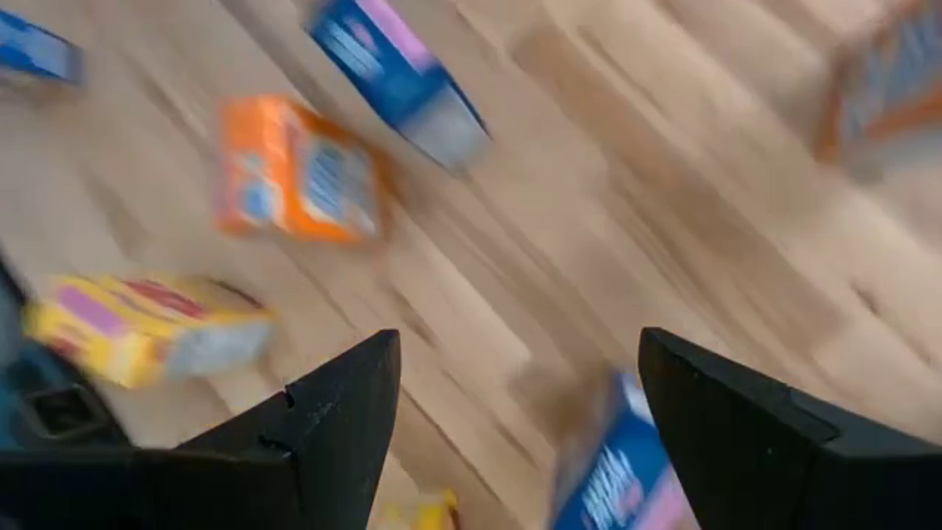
With the blue cereal box located at 361,34 as the goal, is the required motion of the yellow cereal box located at 144,330 to the left or to the right in the image? Format: JSON
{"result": "right"}
Would the gripper fingertips overshoot the yellow cereal box located at 144,330 given a forward move of 10 cm? Format: JSON
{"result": false}
Moving the blue cereal box located at 361,34 toward the yellow cereal box located at 144,330: up or down, as seen in the picture? Format: JSON
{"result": "down"}
